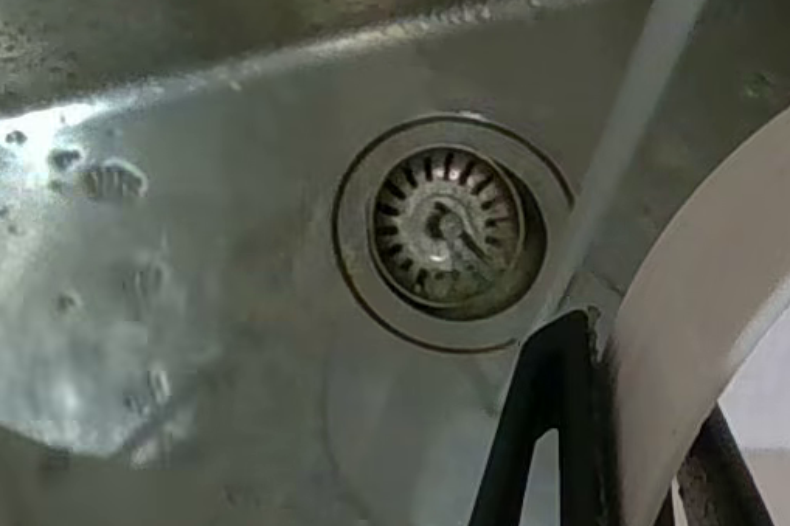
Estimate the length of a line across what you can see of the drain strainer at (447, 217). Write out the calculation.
Real size ≈ 11.6 cm
Endpoints: (409, 338), (478, 120)
Apparent size = √((478 − 409)² + (338 − 120)²) = 229 px
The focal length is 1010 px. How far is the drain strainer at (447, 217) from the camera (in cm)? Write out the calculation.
Distance = focal length × real size / apparent size = 1010 × 11.6 / 229 = 51.2 cm
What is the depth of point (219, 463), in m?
0.45
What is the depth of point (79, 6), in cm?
40.9
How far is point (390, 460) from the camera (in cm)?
45.9
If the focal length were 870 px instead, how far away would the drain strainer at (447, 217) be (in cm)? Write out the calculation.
Distance = focal length × real size / apparent size = 870 × 11.6 / 229 = 44.1 cm
